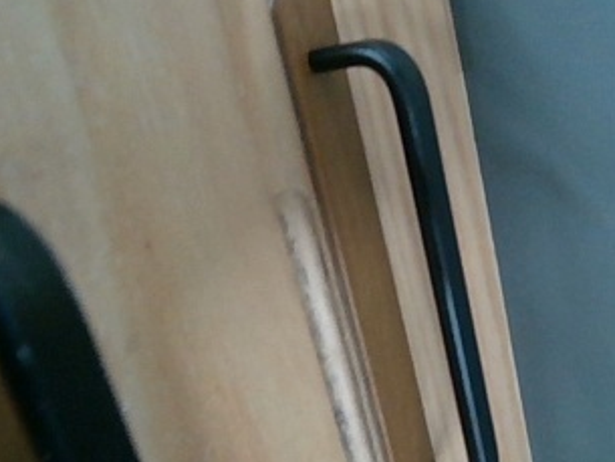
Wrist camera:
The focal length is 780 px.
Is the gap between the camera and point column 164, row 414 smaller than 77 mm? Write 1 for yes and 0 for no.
0
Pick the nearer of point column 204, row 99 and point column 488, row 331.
Point column 204, row 99 is in front.
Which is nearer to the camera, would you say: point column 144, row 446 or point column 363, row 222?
Point column 144, row 446 is nearer the lens.
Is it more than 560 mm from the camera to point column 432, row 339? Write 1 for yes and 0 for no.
0
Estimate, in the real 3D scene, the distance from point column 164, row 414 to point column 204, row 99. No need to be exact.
The distance is about 77 mm.
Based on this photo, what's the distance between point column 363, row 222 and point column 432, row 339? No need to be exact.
I'd say 64 mm.
